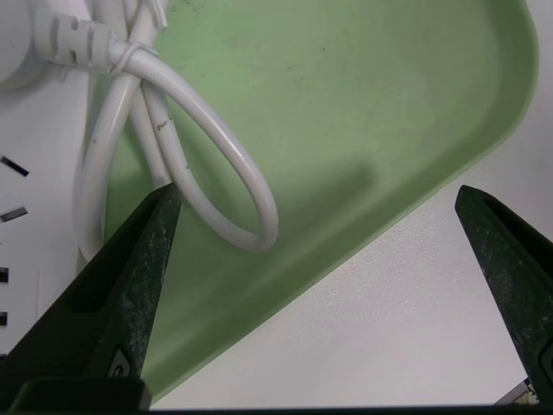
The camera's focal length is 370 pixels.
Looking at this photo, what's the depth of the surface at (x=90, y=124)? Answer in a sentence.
It's roughly 0.107 metres from the lens.

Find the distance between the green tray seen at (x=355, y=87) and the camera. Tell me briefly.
0.149 metres from the camera.

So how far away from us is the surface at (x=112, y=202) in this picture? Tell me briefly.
About 0.141 metres.

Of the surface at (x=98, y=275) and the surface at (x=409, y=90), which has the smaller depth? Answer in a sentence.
That's the surface at (x=98, y=275).

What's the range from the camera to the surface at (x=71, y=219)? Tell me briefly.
Roughly 0.110 metres from the viewpoint.

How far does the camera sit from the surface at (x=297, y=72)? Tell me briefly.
Estimated at 0.143 metres.

